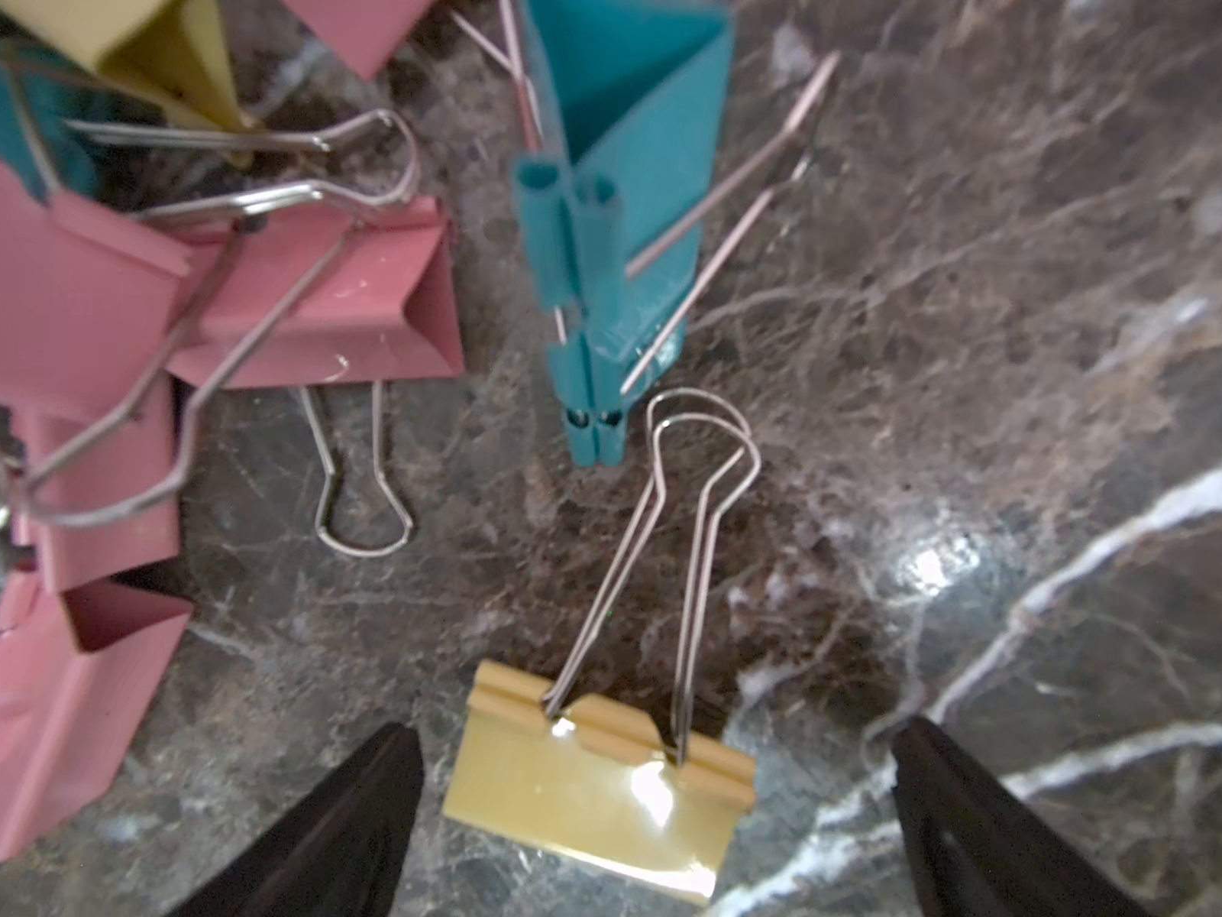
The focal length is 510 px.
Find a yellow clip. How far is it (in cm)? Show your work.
Pixel: (596, 786)
Edge pixels: (463, 735), (734, 829)
Span in the image = √((734 - 463)² + (829 - 735)²) = 287 px
Physical span ≈ 5.0 cm
Distance from the camera = focal length · physical span / span in the image = 510 · 5.0 / 287 = 8.9 cm
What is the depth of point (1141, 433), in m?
0.091
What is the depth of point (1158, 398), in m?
0.090
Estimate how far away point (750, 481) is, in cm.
9.7
